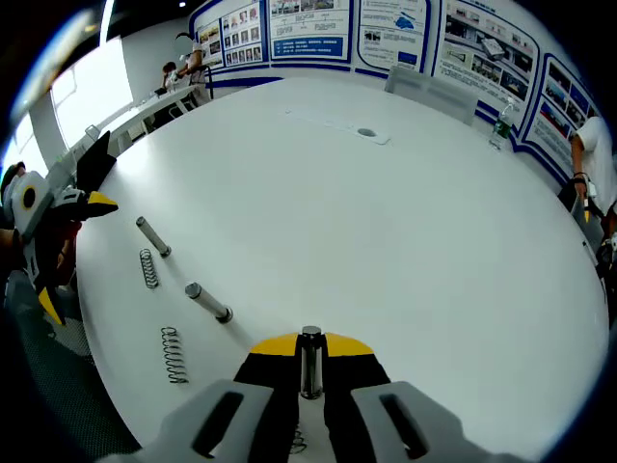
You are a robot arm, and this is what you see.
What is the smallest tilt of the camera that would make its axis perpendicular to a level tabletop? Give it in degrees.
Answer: 39°
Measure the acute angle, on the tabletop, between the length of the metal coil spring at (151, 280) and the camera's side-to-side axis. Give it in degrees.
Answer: 50°
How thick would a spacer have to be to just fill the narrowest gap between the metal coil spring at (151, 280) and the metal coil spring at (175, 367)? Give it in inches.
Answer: 2.0 in
